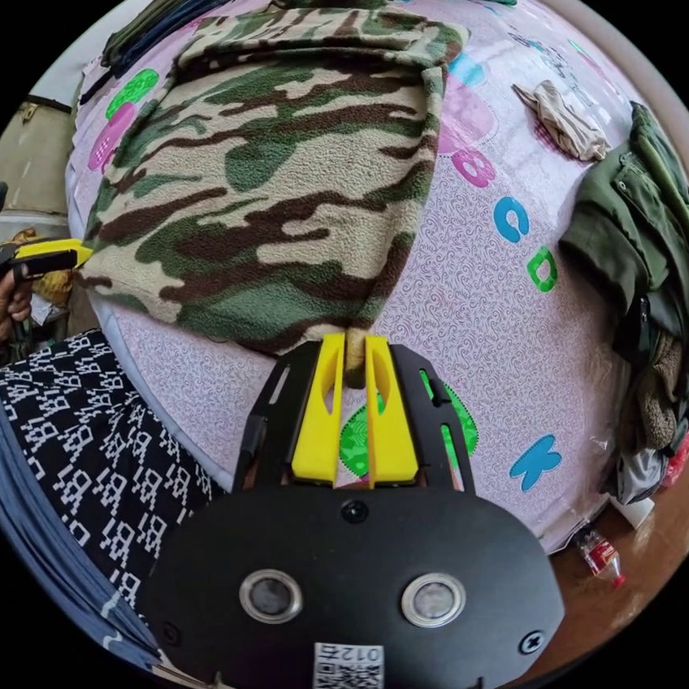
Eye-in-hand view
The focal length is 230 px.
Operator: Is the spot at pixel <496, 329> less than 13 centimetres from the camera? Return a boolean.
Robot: false
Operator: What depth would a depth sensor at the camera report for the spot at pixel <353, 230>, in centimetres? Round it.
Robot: ~19 centimetres
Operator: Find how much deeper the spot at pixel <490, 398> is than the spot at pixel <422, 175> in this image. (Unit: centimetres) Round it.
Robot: ~7 centimetres
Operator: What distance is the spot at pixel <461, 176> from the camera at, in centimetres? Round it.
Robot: ~18 centimetres
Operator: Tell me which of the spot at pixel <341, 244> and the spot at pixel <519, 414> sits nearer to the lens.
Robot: the spot at pixel <341, 244>
